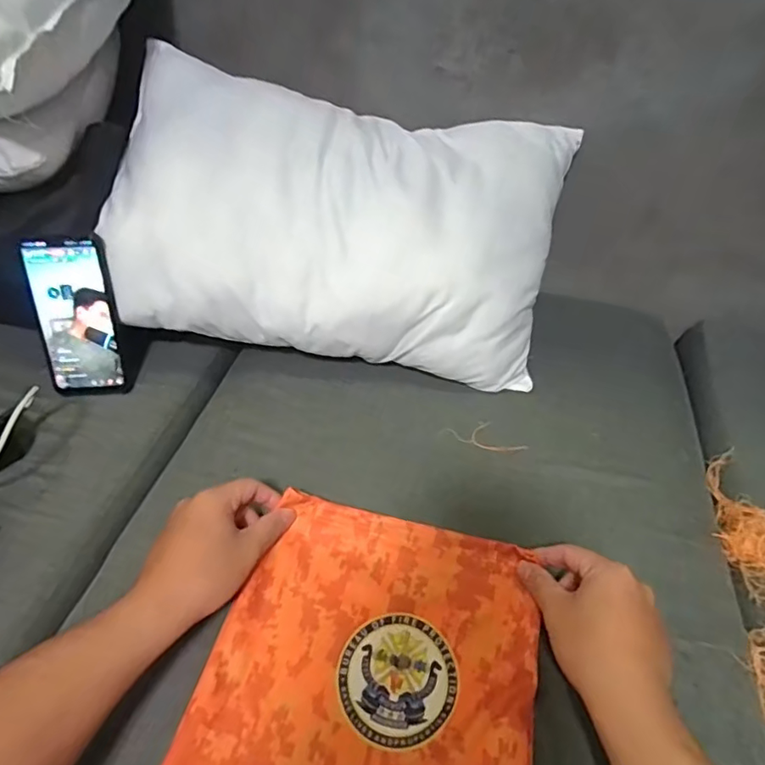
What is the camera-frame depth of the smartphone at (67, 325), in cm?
56.3
